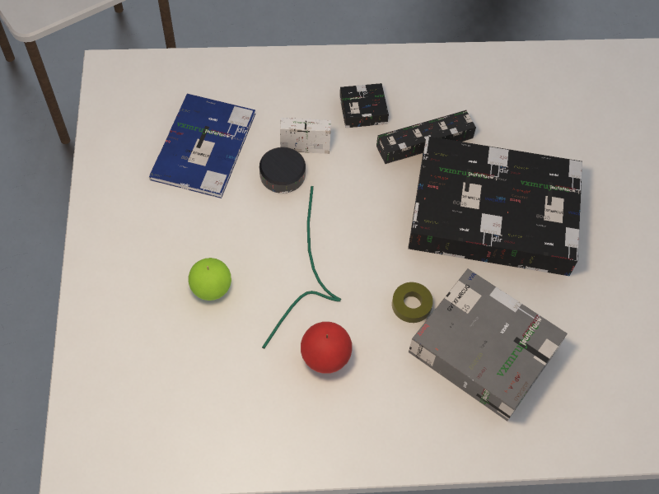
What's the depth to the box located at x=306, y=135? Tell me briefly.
1.7 m.
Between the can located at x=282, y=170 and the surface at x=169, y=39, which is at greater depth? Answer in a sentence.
The farther one is the surface at x=169, y=39.
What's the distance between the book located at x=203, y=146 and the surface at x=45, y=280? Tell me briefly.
Just about 1.0 m.
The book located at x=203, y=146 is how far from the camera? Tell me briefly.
Somewhere near 1.7 m.
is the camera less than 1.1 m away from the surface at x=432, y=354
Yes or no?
No.
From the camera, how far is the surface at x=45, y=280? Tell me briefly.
Close to 2.5 m.
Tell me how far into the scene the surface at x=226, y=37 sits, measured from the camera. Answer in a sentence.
It's roughly 2.9 m from the lens.
